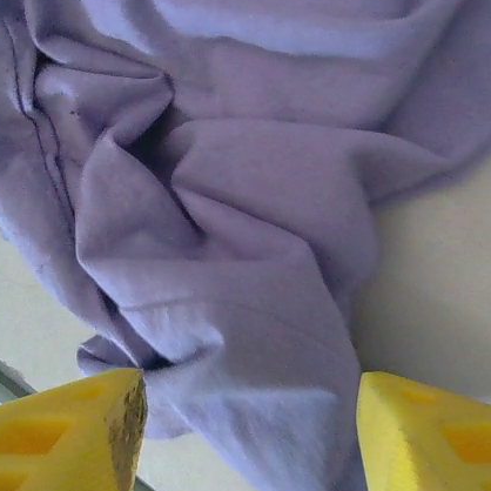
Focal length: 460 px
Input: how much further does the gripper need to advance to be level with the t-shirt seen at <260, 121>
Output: Approximately 74 mm
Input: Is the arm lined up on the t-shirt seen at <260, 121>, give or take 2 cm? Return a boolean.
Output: False
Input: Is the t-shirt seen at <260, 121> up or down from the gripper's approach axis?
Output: Up
